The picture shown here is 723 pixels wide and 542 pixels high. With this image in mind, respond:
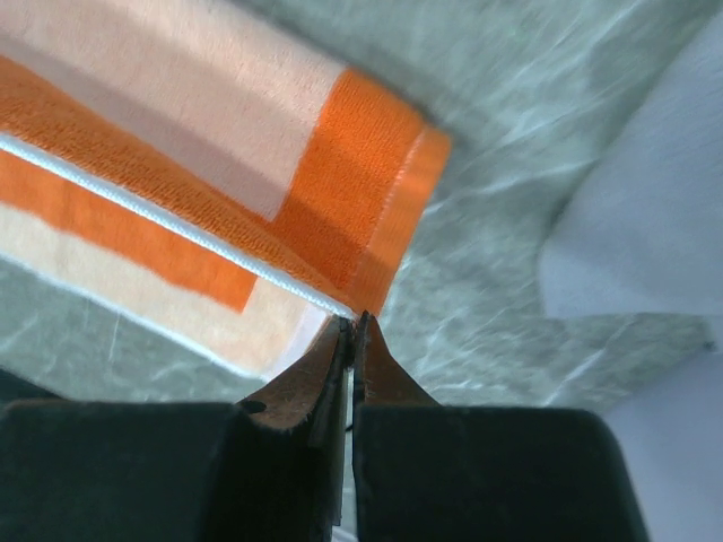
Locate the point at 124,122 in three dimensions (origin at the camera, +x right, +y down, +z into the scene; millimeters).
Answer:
(-101, -60, 181)

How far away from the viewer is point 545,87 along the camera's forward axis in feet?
0.63

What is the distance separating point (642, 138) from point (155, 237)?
0.772 feet

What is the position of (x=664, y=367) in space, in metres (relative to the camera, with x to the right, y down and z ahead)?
(0.178, 0.060, 0.266)

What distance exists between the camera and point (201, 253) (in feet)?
0.78

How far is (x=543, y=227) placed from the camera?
0.751 feet

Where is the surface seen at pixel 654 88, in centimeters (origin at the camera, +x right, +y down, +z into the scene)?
(11.4, -7.2, 17.6)

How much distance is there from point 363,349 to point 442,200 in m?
0.14

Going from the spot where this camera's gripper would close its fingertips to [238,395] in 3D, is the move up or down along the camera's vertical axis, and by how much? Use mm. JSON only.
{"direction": "down", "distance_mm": 80}

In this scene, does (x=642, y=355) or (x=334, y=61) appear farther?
(x=642, y=355)

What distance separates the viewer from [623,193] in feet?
0.64

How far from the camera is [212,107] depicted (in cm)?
18.1

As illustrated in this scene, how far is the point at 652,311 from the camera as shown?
0.24m

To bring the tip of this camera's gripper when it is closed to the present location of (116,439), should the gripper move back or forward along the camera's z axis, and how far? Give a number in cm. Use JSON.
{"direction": "back", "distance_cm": 11.7}

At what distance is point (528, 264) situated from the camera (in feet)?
0.80

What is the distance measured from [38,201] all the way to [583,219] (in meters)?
0.28

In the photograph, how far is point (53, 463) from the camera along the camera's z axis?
0.102ft

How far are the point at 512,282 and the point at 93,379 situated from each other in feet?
1.12

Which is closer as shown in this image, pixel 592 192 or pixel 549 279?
pixel 592 192

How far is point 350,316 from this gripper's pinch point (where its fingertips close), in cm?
1.1

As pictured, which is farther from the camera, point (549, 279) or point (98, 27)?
point (549, 279)

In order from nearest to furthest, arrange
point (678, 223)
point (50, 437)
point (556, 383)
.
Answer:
point (50, 437) → point (678, 223) → point (556, 383)

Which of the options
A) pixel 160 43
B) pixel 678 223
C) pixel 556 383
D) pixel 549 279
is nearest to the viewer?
pixel 160 43

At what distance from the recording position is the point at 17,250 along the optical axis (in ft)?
0.90

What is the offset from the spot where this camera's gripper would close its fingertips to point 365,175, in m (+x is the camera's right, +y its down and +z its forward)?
(0.003, -0.057, 0.035)

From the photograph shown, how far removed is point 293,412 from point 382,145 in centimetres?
13.6

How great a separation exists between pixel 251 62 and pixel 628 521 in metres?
0.19
